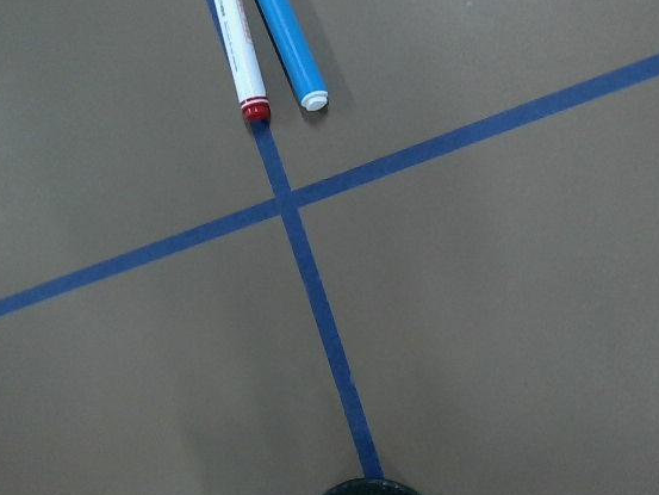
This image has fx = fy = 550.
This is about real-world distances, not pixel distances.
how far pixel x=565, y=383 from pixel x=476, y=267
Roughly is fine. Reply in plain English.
Around 70 mm, point to point.
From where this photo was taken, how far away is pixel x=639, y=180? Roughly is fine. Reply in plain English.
That's 263 mm.
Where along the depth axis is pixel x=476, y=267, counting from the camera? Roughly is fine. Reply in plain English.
Its depth is about 279 mm.
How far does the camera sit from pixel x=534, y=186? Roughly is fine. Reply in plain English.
Somewhere near 273 mm.
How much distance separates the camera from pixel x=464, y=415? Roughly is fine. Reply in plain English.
Its depth is about 279 mm.
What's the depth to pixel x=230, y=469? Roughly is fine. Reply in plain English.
306 mm, roughly.
